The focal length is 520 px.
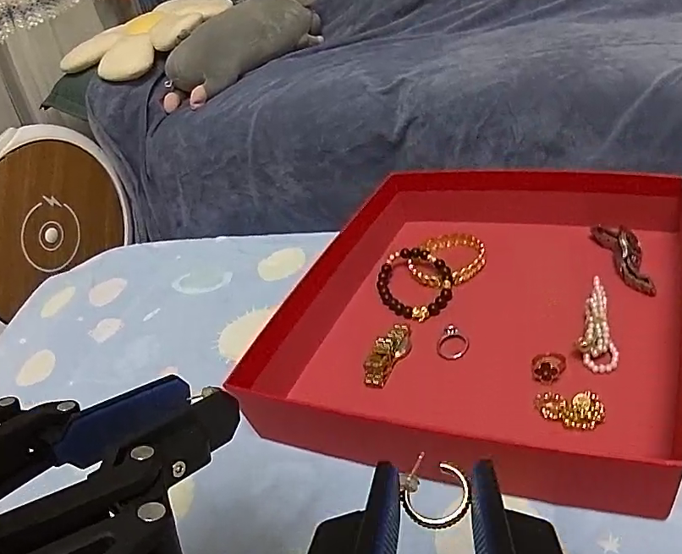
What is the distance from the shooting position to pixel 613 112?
2.243 ft

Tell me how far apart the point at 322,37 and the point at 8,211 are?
0.912m

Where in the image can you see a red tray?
(677, 458)

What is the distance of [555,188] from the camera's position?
1.203 ft

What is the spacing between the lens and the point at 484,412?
27.2cm

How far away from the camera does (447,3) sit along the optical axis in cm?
110.1

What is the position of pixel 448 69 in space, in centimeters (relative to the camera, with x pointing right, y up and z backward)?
(17.3, 36.4, -84.3)

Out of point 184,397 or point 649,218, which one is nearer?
point 184,397

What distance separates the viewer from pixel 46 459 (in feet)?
0.475

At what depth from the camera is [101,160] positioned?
47.28 inches

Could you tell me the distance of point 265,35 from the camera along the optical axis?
1200 millimetres

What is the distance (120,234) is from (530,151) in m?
1.002

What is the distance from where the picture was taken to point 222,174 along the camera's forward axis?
1.121 m

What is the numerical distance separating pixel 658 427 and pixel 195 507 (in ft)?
0.873

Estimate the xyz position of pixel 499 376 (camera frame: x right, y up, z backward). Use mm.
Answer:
(92, -57, -288)

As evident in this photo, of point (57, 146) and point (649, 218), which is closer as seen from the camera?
point (649, 218)

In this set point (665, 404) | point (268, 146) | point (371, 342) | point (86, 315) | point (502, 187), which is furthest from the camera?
point (268, 146)

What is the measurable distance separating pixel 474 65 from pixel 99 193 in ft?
3.016
